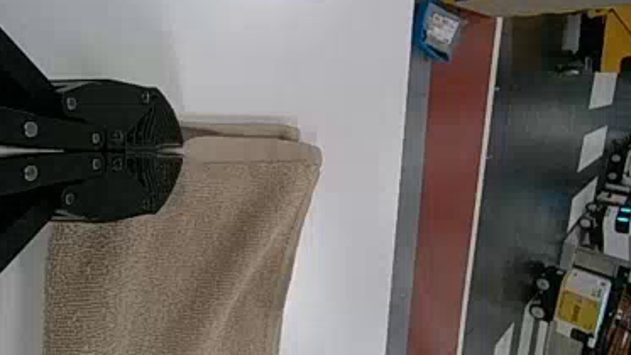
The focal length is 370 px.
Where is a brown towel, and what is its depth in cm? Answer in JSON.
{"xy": [168, 281], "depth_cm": 22.7}
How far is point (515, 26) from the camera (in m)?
2.82
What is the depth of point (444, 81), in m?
2.15
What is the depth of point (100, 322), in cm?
19.8
